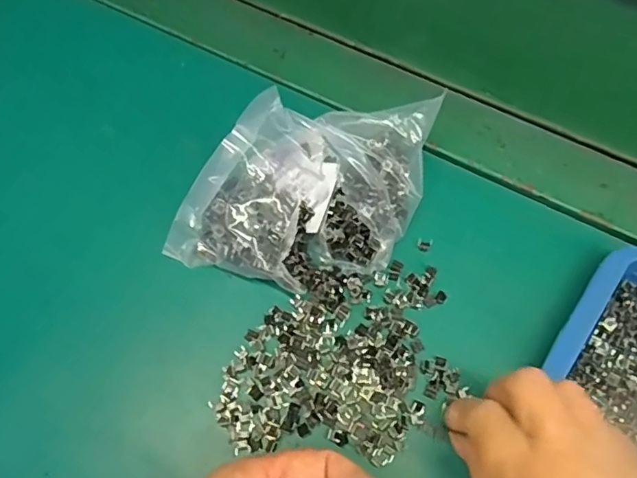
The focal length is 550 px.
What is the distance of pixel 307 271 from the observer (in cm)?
32.1

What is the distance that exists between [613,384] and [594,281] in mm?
57

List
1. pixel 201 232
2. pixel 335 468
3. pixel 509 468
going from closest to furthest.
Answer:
pixel 509 468, pixel 335 468, pixel 201 232

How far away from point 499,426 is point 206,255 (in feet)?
0.615

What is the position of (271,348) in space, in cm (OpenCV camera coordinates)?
(-2.7, 6.2, 30.9)

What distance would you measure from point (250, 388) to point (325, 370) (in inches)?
1.66

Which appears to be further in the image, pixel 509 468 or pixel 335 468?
pixel 335 468

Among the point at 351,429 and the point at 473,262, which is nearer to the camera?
the point at 351,429

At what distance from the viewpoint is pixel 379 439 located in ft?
0.945

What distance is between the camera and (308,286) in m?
0.320

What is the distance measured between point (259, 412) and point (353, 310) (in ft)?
0.252

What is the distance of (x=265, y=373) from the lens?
0.303m

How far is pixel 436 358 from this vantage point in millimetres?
307

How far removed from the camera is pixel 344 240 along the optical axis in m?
0.323

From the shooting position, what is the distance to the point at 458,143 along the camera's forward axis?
35.8 centimetres

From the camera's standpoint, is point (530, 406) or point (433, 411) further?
point (433, 411)

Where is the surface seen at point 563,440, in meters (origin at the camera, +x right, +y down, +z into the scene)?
(0.099, 0.082, 0.221)

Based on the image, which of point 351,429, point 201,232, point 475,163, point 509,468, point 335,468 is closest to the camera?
point 509,468

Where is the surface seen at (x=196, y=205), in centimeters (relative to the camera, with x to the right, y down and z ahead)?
(-7.1, -1.9, 31.7)

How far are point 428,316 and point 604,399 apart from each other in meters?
0.102

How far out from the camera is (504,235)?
33.7 centimetres

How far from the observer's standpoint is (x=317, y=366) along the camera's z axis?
11.97 inches

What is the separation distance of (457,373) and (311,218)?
12.1cm
